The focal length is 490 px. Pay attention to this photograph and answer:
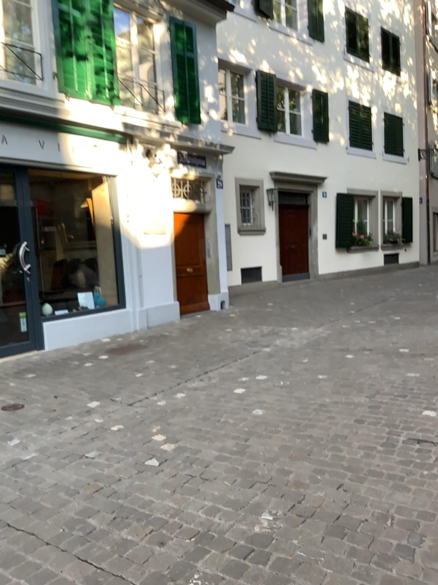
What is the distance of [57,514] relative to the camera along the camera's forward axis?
2494 millimetres

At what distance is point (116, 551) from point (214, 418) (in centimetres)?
167

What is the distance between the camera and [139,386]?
4855mm

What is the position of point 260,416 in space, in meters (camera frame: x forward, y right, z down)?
(3.73, 0.32, 0.99)

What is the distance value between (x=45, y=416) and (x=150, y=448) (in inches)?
50.3

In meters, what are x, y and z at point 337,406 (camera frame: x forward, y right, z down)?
(3.78, 0.92, 0.93)

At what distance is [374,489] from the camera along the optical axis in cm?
250

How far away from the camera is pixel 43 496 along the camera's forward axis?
2.70 m

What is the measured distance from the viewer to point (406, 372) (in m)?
4.48

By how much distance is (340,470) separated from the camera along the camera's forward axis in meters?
2.73

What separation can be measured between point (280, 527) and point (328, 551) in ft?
0.85

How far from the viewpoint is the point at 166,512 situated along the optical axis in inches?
95.8

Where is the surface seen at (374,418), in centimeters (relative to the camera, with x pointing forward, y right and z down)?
(348, 111, 94)

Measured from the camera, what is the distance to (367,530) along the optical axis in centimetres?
215

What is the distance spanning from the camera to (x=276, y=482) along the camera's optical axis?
2.66 m
